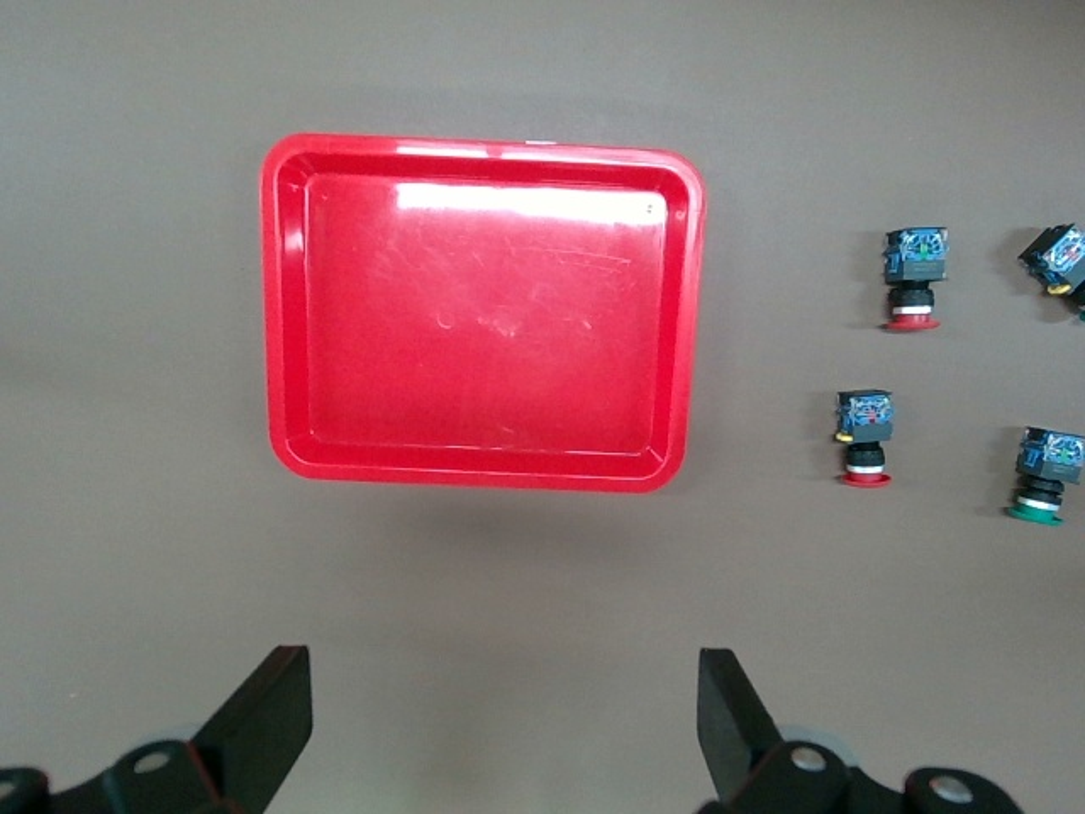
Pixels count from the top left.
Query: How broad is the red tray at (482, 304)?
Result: 33.1cm
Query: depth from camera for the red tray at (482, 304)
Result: 52.6cm
